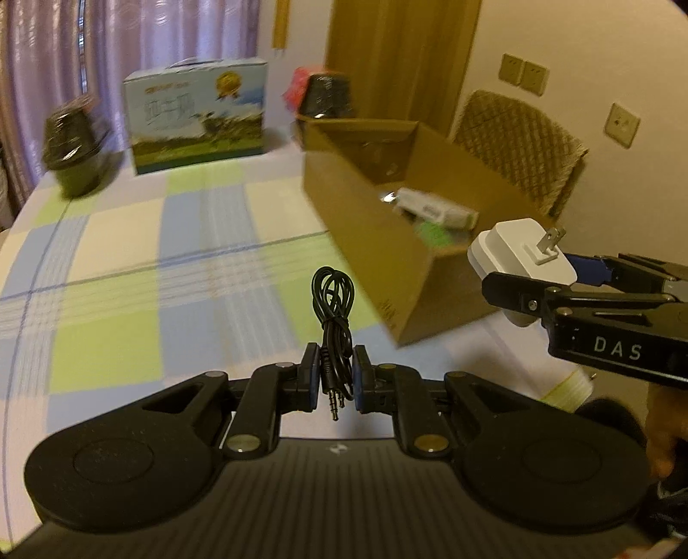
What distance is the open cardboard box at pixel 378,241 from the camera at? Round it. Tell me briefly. About 32 centimeters from the camera.
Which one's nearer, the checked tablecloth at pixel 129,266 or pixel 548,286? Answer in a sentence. Pretty sure it's pixel 548,286.
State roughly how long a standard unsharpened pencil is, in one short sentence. A standard unsharpened pencil is about 19 centimetres long.
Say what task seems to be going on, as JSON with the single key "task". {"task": "picking up small electronic accessories and moving them into or out of a box"}
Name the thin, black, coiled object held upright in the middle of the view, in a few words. a bundled audio cable
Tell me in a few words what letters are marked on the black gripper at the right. the letters DAS
